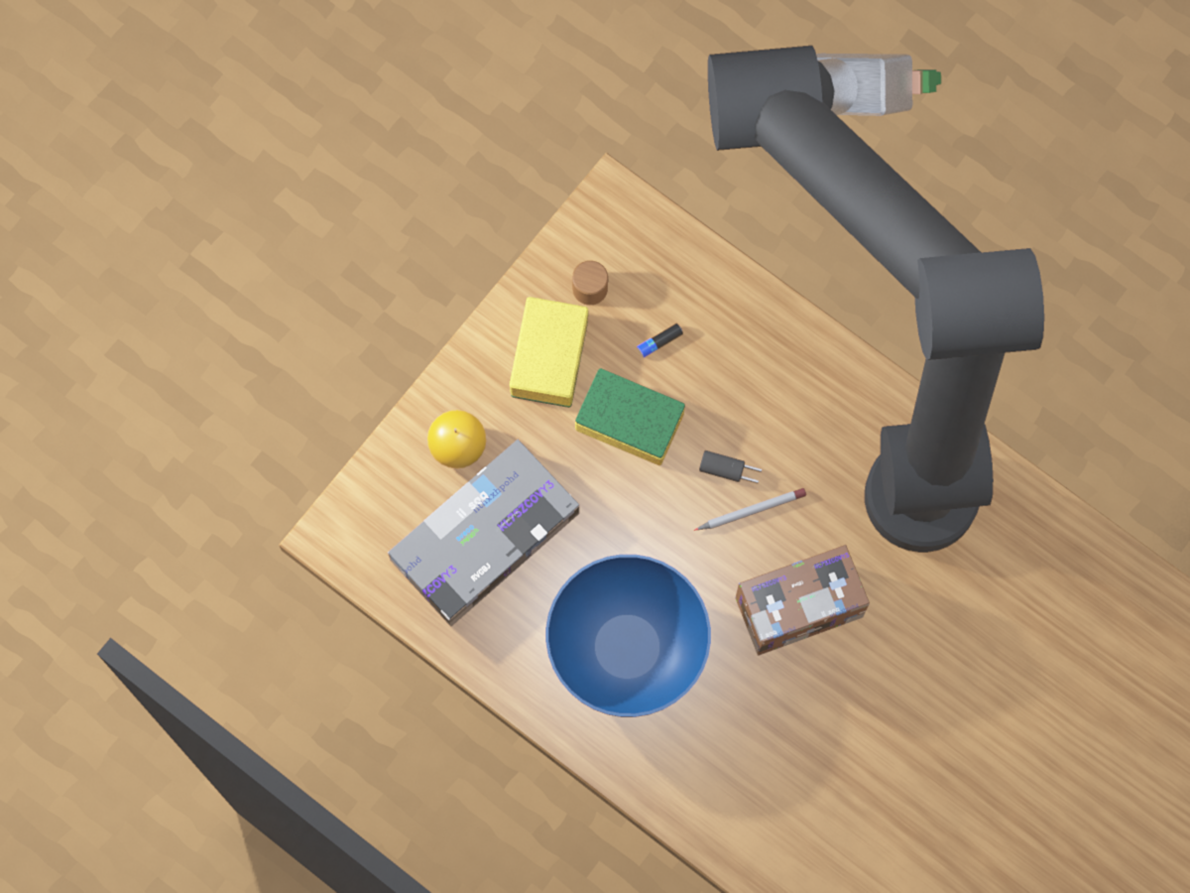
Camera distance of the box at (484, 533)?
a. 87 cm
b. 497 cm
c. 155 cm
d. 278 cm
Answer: d.
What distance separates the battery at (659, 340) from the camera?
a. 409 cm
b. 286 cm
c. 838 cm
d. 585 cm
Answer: b.
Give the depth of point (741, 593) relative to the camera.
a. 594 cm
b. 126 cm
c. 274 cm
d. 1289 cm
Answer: c.
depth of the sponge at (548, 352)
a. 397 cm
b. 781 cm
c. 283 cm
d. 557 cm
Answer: c.
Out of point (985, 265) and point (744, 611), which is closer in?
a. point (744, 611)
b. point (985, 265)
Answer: b.
